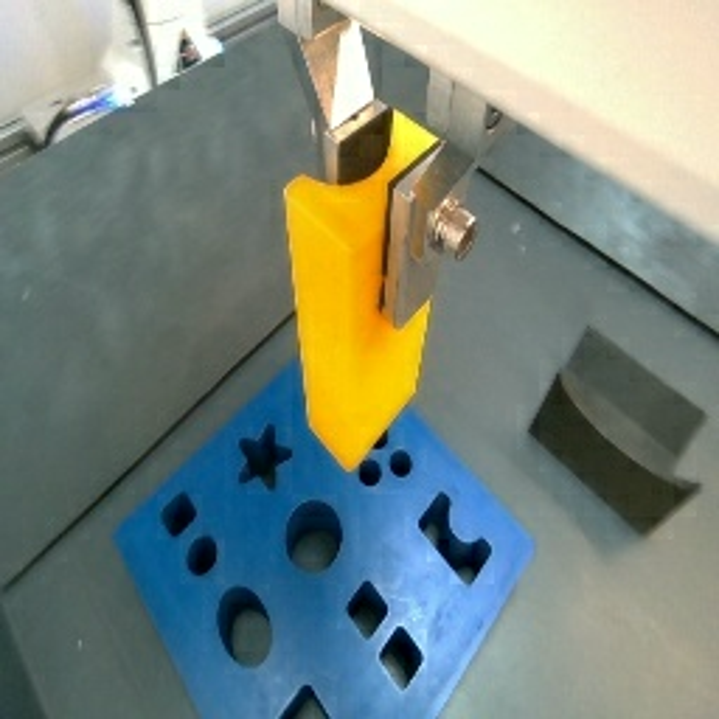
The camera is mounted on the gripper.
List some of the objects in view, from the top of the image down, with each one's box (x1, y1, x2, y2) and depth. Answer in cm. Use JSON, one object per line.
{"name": "black curved block", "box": [531, 329, 705, 531], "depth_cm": 42.6}
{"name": "blue shape sorting board", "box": [115, 365, 534, 719], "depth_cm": 31.7}

